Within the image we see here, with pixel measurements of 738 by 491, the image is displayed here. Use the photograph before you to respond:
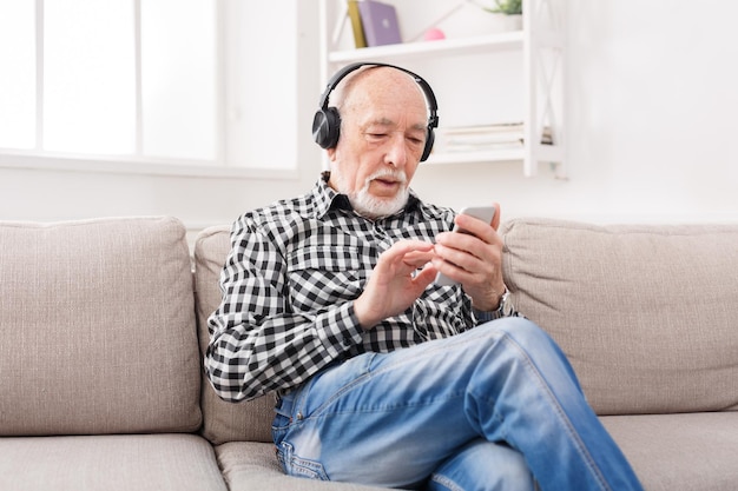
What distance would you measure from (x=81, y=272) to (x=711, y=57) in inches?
84.8

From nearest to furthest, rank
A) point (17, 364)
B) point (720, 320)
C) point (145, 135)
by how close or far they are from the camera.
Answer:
point (17, 364), point (720, 320), point (145, 135)

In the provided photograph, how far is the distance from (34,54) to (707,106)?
2115mm

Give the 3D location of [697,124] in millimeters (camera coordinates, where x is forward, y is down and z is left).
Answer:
(3053, -395, -1068)

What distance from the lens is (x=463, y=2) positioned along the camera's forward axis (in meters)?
3.41

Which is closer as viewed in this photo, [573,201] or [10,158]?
[10,158]

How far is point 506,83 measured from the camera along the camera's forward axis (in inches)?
133

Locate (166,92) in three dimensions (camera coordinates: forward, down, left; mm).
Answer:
(3311, -541, 713)

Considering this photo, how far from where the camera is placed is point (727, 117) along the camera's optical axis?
300 cm

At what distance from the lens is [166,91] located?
3311 millimetres

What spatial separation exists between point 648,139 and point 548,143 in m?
0.33

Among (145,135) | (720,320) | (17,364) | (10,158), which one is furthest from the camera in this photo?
(145,135)

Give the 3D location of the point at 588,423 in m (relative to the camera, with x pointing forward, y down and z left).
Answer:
(1.29, 0.24, -0.30)

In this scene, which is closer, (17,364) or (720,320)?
(17,364)

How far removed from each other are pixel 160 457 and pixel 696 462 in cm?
94

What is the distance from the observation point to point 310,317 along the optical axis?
1.70 m

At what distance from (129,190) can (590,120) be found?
157 cm

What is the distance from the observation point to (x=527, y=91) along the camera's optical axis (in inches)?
121

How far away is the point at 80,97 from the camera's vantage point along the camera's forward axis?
3.05m

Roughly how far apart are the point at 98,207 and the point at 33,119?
0.33 meters

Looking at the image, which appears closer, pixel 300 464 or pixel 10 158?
pixel 300 464

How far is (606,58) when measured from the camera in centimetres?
321

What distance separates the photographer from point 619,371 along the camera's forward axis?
1979 millimetres
